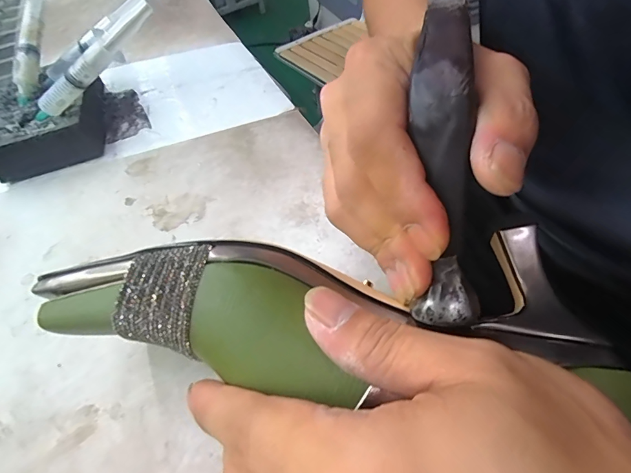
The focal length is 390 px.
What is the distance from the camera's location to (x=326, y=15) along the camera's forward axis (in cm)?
171.7

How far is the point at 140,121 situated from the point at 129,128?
1.2 centimetres

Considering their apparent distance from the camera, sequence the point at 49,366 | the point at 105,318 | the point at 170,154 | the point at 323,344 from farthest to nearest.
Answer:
1. the point at 170,154
2. the point at 49,366
3. the point at 105,318
4. the point at 323,344

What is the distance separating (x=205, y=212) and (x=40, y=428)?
5.66 inches

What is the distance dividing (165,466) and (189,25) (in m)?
0.482

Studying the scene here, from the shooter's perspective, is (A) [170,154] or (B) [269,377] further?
(A) [170,154]

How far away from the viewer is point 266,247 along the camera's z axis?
0.166m

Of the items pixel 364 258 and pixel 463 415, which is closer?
pixel 463 415

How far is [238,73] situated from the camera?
1.319 ft

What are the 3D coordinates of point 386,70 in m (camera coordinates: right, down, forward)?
(0.028, -0.067, 0.150)

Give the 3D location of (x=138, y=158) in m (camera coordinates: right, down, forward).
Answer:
(-0.145, -0.065, 0.328)

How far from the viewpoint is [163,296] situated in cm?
15.1

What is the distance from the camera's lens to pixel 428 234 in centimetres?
13.8

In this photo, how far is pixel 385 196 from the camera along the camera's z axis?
0.143m

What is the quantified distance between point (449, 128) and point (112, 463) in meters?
0.204

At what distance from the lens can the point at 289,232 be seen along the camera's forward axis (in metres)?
0.262

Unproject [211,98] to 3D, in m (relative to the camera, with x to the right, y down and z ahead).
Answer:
(-0.100, -0.134, 0.375)

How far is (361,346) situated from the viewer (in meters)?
0.128

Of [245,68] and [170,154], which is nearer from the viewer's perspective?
[170,154]

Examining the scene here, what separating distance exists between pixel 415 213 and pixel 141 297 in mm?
105

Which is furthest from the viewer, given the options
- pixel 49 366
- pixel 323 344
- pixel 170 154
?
pixel 170 154

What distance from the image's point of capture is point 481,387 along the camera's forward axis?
0.338 ft

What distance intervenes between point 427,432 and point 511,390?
0.082 feet
